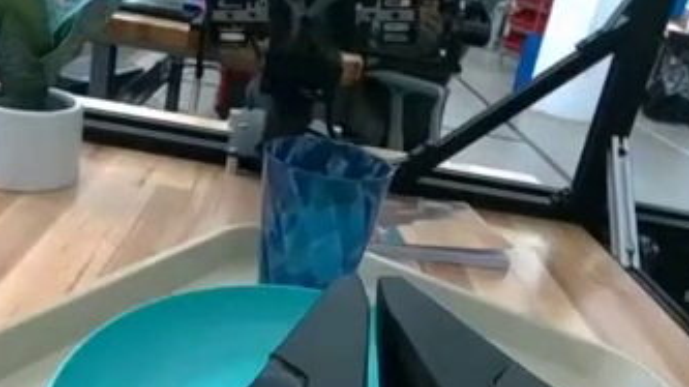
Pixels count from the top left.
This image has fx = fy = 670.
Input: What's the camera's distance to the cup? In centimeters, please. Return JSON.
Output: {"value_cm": 44.2}
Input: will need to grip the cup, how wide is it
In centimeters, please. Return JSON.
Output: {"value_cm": 7.8}
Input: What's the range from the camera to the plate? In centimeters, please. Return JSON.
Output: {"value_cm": 35.6}
